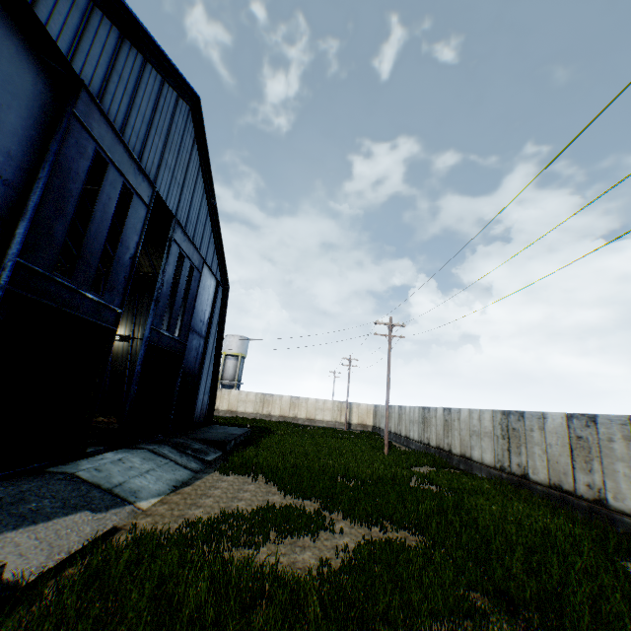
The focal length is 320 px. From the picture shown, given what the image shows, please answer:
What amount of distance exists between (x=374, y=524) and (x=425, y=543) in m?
1.50

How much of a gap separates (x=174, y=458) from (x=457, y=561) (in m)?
11.0

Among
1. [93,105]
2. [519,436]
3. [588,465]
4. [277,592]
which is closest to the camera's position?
[277,592]

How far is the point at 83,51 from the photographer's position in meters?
8.97

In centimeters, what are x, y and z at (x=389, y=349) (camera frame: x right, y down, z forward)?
(540, 247, 2289)

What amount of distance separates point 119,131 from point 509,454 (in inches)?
834

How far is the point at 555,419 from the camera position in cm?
1270

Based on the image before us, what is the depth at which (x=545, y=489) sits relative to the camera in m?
12.8

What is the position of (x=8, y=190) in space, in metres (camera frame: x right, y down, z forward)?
(-7.56, -3.07, 7.77)

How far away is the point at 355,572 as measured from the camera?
576cm

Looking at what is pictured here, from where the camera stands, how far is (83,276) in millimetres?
9703

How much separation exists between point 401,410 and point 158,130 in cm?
2996

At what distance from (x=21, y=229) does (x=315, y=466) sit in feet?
42.5

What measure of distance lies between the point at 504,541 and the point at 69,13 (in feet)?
57.0

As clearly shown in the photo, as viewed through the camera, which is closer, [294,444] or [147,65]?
[147,65]

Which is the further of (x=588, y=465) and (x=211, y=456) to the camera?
(x=211, y=456)

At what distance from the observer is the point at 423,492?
1243 cm

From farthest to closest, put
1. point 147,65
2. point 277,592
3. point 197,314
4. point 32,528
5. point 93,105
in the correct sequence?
1. point 197,314
2. point 147,65
3. point 93,105
4. point 32,528
5. point 277,592

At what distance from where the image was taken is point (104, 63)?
9812mm

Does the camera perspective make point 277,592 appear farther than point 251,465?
No

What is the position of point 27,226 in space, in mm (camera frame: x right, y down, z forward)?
(-6930, -2144, 7582)

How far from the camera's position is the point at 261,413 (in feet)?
145

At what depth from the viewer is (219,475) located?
41.7 ft
